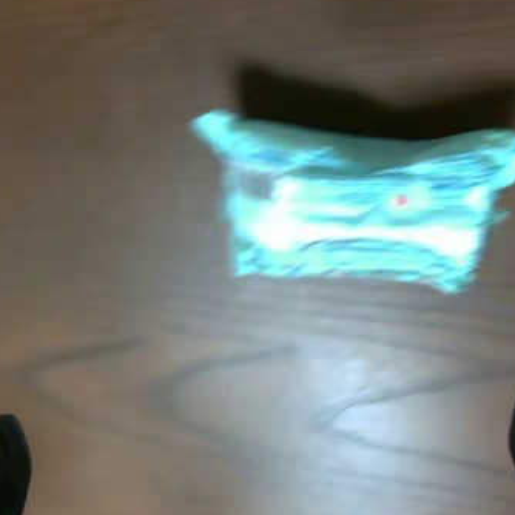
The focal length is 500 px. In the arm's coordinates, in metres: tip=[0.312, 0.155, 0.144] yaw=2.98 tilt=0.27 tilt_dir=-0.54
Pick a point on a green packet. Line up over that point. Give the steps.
Green packet: pixel (367, 207)
Spot straight below the gripper: (330, 256)
Gap right in the picture ≈ 0.014 m
Gap up in the picture ≈ 0.022 m
Picture right, in the arm's axes = (cos(yaw), sin(yaw)) = (cos(2.98), sin(2.98)) = (-0.987, 0.161)
Picture up, in the arm's axes = (-sin(yaw), cos(yaw)) = (-0.161, -0.987)
Move = gap right · picture right + gap up · picture up = 0.014 · (-0.987, 0.161) + 0.022 · (-0.161, -0.987) = (-0.017, -0.019) m
Target = tip + move = (0.312, 0.155) + (-0.017, -0.019) = (0.295, 0.136) m
Length of the move = √((-0.017)² + (-0.019)²) = 0.025 m
Lined up already (within 0.02 m)? 0.025 ≥ 0.02, so no
